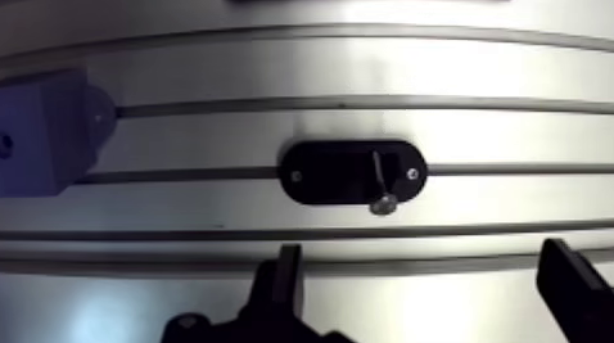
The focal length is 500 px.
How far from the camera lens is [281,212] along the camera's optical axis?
365 millimetres

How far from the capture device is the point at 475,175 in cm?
35.2

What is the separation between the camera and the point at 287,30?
1.077ft

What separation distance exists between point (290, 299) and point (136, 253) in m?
0.285

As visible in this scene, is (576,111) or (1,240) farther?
(1,240)

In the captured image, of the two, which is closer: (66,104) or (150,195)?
(66,104)

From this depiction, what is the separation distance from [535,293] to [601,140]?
0.452 ft

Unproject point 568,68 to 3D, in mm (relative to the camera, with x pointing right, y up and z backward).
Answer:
(192, 78, -322)

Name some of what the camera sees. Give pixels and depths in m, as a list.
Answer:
- small black oval holder [328,172]: 0.339 m
- blue block [18,131]: 0.276 m

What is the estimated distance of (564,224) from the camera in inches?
14.51

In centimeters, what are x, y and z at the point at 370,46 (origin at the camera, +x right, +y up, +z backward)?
(4.2, 8.4, -32.4)

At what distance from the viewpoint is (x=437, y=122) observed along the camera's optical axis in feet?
1.114

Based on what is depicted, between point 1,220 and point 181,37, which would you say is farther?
point 1,220

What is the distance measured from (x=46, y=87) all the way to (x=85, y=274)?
17.2 centimetres

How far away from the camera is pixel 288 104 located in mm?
345

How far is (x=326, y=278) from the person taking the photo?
370 mm

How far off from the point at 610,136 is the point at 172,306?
380 millimetres

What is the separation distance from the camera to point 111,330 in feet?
1.290
